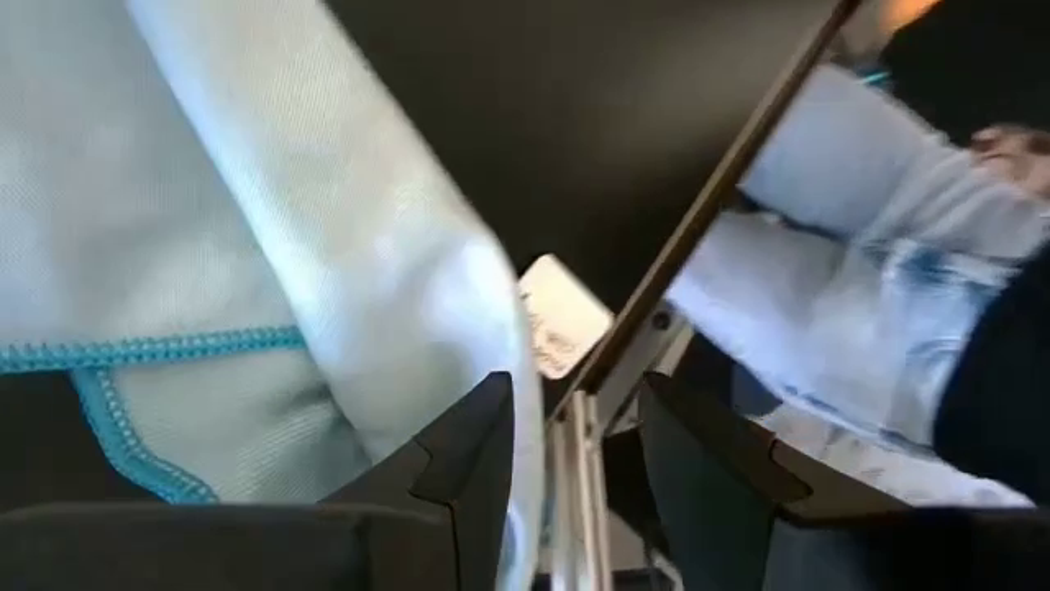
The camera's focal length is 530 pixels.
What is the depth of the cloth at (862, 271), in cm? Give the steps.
Actual size ≈ 34.6 cm
Edges: (781, 396), (947, 144)
Apparent size = sqrt((947 - 781)^2 + (396 - 144)^2) = 302 px
Distance = focal length * actual size / apparent size = 530 * 34.6 / 302 = 60.7 cm
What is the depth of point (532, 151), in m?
0.182
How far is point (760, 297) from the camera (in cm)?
63.2
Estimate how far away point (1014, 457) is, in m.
0.486
